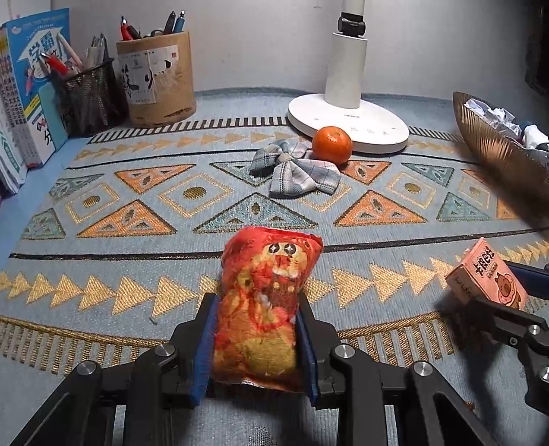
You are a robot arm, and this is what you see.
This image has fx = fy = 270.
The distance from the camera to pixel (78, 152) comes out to 26 cm.
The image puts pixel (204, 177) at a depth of 22 cm.
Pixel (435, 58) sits 34 cm from the camera.
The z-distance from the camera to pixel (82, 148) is 27 cm.
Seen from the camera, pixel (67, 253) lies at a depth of 15 cm.
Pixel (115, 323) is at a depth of 12 cm.
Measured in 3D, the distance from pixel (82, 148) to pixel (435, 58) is 57 cm.
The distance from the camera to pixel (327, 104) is 33 cm.
